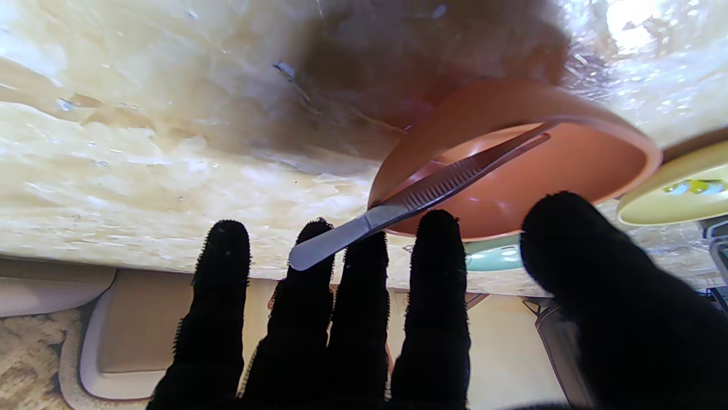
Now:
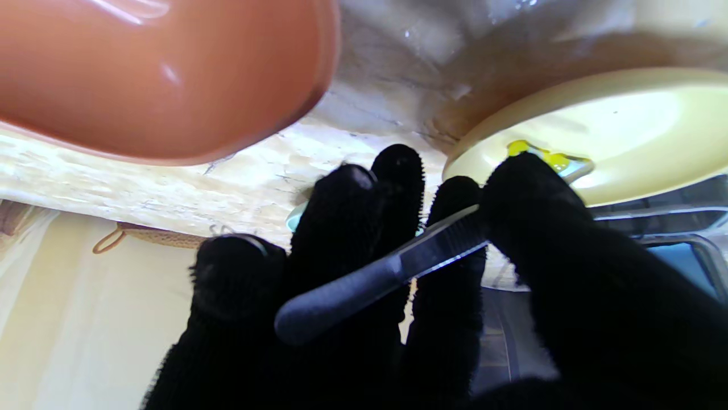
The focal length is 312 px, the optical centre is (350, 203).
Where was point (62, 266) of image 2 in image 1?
[255, 323]
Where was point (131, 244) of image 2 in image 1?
hidden
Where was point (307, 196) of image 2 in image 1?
[468, 238]
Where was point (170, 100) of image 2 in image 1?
[485, 198]
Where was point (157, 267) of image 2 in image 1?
hidden
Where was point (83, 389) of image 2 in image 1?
out of view
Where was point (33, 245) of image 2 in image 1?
hidden
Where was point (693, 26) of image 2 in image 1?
out of view
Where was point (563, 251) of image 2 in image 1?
on the gripper
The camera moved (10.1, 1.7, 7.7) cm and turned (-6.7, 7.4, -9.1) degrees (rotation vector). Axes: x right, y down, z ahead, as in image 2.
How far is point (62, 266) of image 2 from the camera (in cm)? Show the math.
Match in image 1: (255, 323)
Lens distortion: small
Corrected for the turn = (255, 323) rotated by (6.7, -7.4, 9.1) degrees = (198, 268)
Disparity in x = 198 - 62 = 136 px
Pixels from centre = 198 - 350 = -152 px
Depth = (focal length × move right - pixels from centre × move ahead) / disparity = (312 × 10.1 - (-152) × 7.7) / 136 = (3151.2 - (-1170.4)) / 136 = 4321.6 / 136 = 31.8 cm
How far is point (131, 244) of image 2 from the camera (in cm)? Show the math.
Match in image 1: hidden, so can't triangulate
Depth ≈ 36.0 cm
